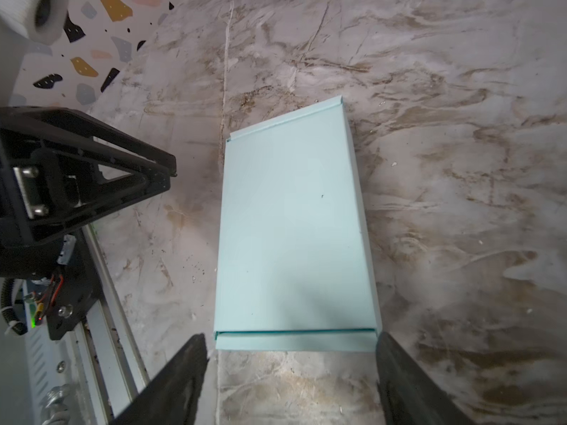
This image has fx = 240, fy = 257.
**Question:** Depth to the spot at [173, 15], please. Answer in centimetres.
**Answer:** 44.2 cm.

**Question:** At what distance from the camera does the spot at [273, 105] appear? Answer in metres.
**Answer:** 0.263 m.

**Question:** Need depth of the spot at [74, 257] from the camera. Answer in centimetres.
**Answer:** 29.8 cm.

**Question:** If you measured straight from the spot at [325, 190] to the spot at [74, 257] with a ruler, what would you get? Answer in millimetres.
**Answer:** 320 mm.

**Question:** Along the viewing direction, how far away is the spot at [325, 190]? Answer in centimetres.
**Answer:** 15.4 cm.

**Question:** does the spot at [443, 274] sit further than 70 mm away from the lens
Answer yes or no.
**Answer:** Yes.

